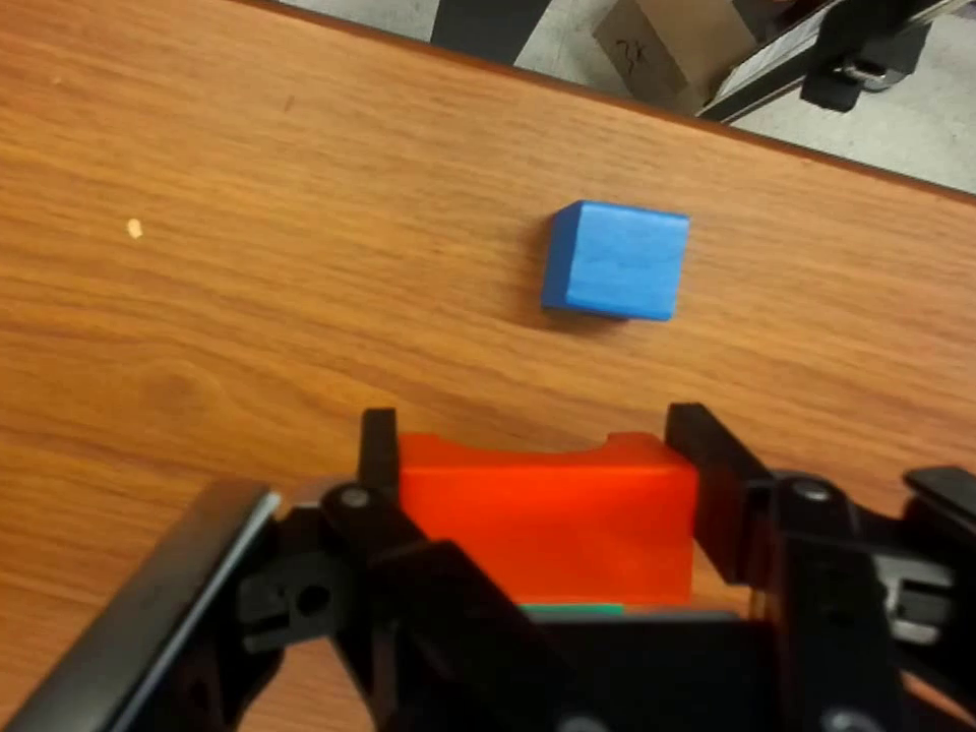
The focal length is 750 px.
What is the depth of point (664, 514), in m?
0.148
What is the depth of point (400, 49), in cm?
23.3
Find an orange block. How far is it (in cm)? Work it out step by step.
Location: (570, 522)
Edge pixels: (547, 454), (548, 604)
Size in the image = √((548 - 547)² + (604 - 454)²) = 150 px
Physical size ≈ 3.0 cm
Depth = focal length · physical size / size in the image = 750 · 3.0 / 150 = 15.0 cm
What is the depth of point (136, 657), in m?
0.086
